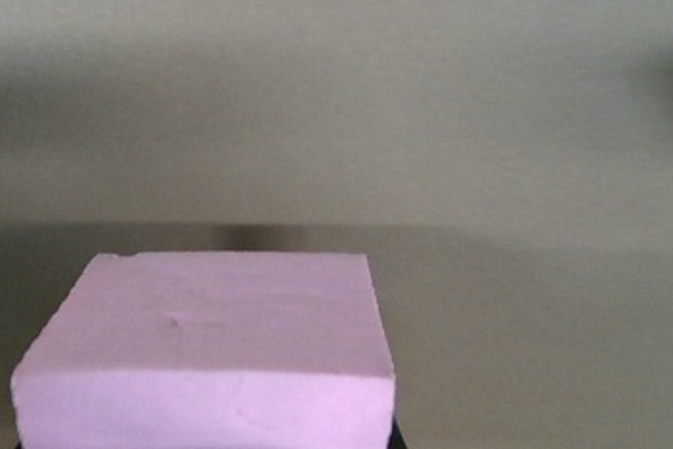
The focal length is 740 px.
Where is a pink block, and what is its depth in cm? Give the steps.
Position in the image: (207, 392)
Opposite edges: (18, 427), (389, 427)
Size in pixels = 389 - 18 = 371 px
True size ~ 5.9 cm
Depth = focal length * true size / size in pixels = 740 * 5.9 / 371 = 11.8 cm
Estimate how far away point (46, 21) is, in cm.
20.9
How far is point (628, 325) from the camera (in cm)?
21.8
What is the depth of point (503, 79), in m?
0.203
